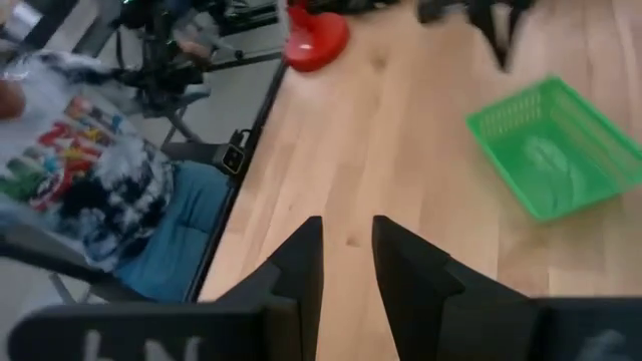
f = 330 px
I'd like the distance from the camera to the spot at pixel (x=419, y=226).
0.419 m
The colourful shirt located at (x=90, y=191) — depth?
0.697 m
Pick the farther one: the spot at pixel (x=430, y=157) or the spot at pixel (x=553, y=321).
The spot at pixel (x=430, y=157)
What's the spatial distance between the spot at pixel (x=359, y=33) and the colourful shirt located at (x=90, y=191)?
0.662 m
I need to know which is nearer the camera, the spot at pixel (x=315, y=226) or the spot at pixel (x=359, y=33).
The spot at pixel (x=315, y=226)
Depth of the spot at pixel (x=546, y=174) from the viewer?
0.382 m
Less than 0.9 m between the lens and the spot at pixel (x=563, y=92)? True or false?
True
